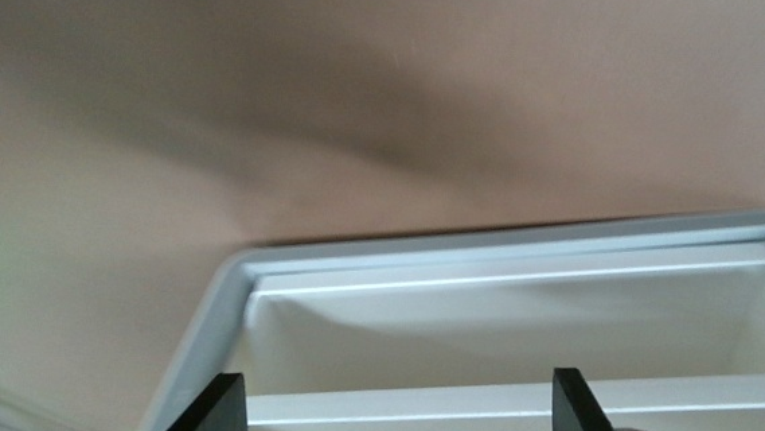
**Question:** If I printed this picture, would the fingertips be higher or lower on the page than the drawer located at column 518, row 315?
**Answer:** lower

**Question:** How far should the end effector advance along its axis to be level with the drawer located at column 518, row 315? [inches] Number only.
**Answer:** 3.3

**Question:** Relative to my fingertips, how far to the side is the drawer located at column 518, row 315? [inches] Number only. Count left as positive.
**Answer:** -2.0

